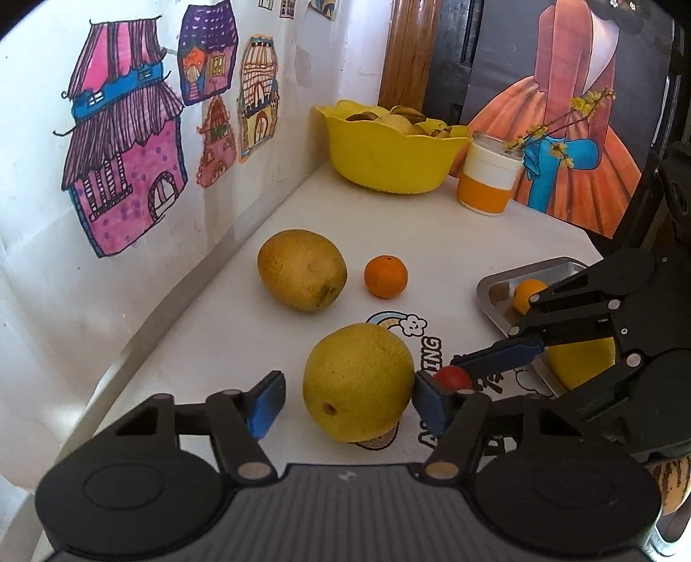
Q1. Hey, how wide's the large yellow pear located at x=359, y=383 in mm?
A1. 49 millimeters

Q2. Check which of the large yellow pear located at x=359, y=383 and the white table located at x=432, y=225 is farther from the camera.
A2. the white table

Q3. Nearer to camera: the steel tray located at x=497, y=298, or the yellow bowl located at x=389, y=160?
A3. the steel tray

